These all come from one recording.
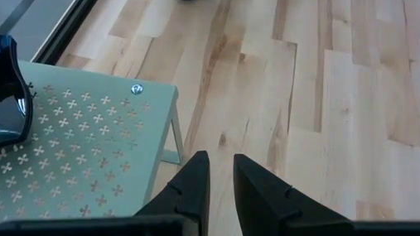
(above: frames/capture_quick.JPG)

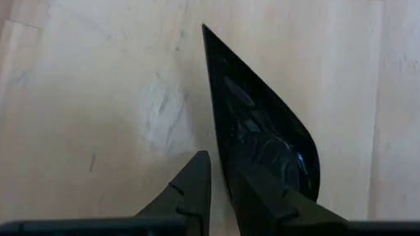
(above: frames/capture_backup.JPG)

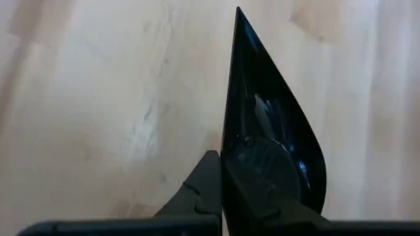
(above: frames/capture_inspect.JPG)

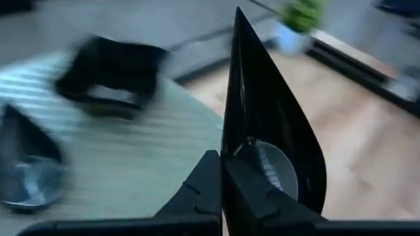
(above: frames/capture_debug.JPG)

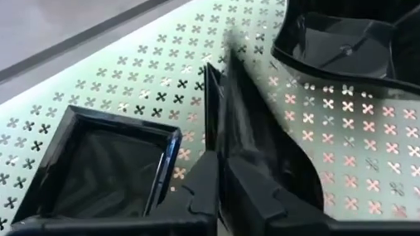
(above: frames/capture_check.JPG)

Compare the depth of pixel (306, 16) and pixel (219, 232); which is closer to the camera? pixel (219, 232)
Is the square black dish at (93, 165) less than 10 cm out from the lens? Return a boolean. false
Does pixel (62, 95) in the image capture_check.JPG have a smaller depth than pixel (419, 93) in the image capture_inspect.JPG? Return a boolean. true
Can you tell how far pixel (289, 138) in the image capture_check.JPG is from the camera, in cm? 14.9 cm
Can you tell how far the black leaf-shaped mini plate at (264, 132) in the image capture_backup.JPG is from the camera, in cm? 11.8 cm
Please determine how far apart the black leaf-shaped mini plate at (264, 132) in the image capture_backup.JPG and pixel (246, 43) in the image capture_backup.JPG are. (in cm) 4.5 cm
